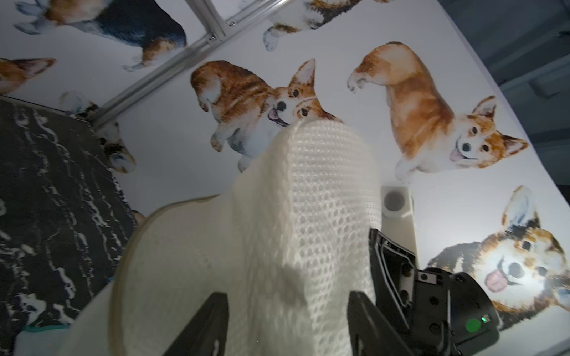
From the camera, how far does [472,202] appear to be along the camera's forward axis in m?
0.579

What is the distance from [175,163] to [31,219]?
0.308 metres

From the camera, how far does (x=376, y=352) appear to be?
77mm

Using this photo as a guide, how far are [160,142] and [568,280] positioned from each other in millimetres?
1058

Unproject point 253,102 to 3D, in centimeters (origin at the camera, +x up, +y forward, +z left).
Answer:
(19.4, 65.1, 8.6)

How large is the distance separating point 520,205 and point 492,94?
26.2 cm

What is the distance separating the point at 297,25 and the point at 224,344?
710mm

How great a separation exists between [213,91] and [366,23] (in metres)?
0.449

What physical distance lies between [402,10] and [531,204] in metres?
0.555

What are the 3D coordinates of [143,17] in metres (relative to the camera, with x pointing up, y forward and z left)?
(0.315, 0.496, 0.296)

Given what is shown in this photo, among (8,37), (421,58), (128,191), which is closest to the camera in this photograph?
(8,37)

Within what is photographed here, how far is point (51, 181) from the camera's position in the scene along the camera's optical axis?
1.550ft

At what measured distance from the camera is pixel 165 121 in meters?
0.676

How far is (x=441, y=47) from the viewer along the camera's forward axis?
60.1cm

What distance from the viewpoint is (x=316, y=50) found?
0.634m

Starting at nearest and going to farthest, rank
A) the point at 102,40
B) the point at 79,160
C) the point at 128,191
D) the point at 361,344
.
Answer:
the point at 361,344
the point at 102,40
the point at 79,160
the point at 128,191

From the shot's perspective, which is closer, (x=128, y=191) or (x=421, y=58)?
(x=421, y=58)

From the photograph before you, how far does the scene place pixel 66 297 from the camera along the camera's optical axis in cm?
40.2

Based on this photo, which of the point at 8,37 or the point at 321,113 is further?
the point at 321,113

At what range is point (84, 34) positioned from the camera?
0.464m

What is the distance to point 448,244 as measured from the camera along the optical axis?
1.913 feet

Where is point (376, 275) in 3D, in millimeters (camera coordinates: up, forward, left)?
(-79, 209, -79)
